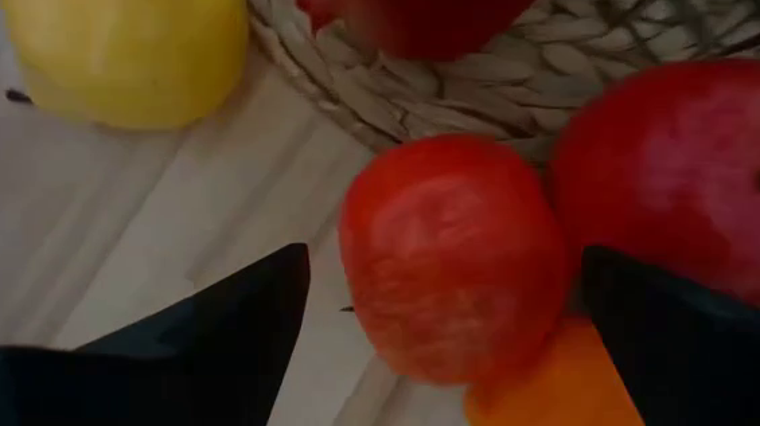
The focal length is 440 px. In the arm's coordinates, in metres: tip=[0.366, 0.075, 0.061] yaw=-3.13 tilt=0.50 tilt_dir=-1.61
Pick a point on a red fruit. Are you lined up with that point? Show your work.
Red fruit: pixel (448, 254)
Spot straight below the gripper: (451, 266)
Offset right in the image: about 0.000 m
Offset up in the image: about 0.003 m
Image right, in the arm's axes = (cos(yaw), sin(yaw)) = (cos(-3.13), sin(-3.13)) = (-1.000, -0.012)
Image up, in the arm's axes = (-sin(yaw), cos(yaw)) = (0.012, -1.000)
Move = offset right * image right + offset up * image up = 0.000 * (-1.000, -0.012) + 0.003 * (0.012, -1.000) = (0.000, -0.003) m
Target = tip + move = (0.366, 0.075) + (0.000, -0.003) = (0.366, 0.072) m
Length of the move = sqrt(0.000^2 + (-0.003)^2) = 0.003 m
Lined up (within 0.02 m)? 0.003 < 0.02, so yes
